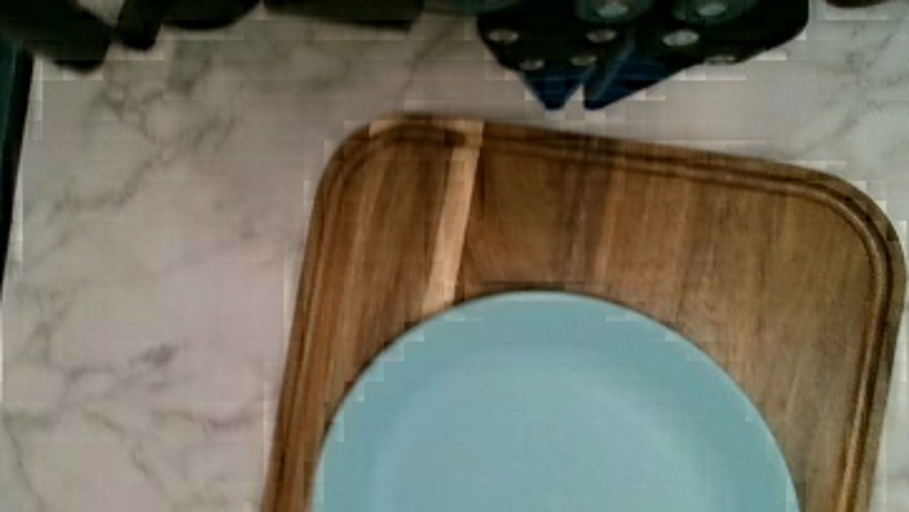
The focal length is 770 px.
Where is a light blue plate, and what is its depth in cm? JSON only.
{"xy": [553, 470], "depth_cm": 41.9}
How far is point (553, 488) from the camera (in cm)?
41.9
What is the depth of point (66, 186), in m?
0.500
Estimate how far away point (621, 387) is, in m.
0.408
